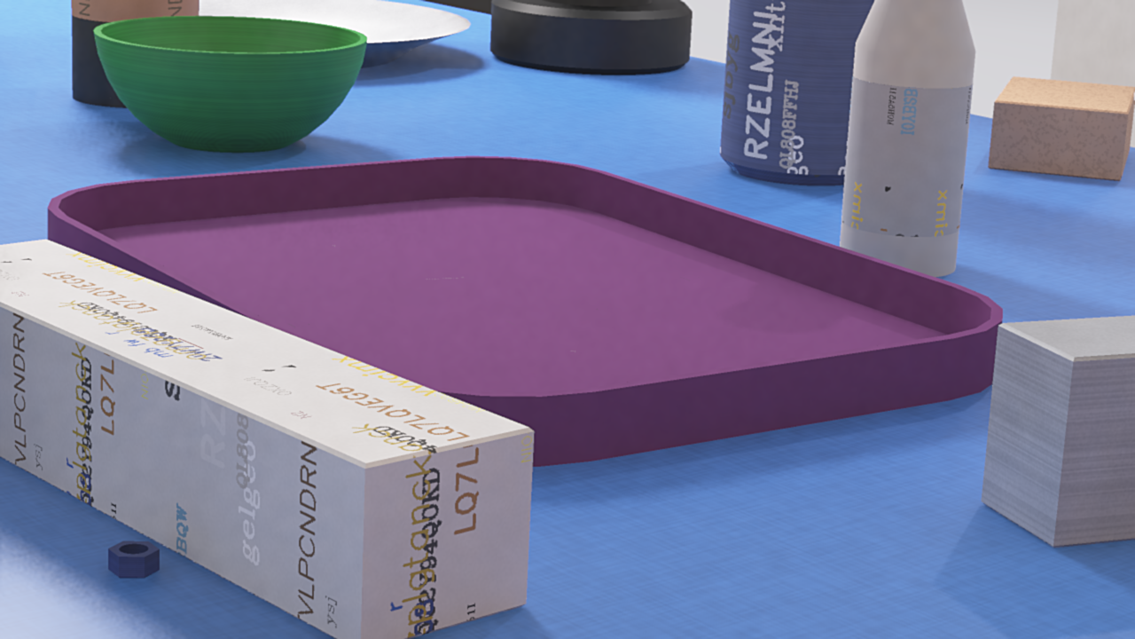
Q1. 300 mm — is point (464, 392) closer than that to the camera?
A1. Nope.

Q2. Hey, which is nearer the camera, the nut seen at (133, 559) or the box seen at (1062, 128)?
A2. The nut.

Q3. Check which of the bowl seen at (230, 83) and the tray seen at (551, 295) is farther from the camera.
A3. The bowl.

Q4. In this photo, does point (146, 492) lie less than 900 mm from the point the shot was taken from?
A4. Yep.

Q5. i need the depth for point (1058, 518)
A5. Approx. 537 mm.

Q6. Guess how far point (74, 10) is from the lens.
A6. Approx. 1068 mm.

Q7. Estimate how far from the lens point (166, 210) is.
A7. Approx. 819 mm.

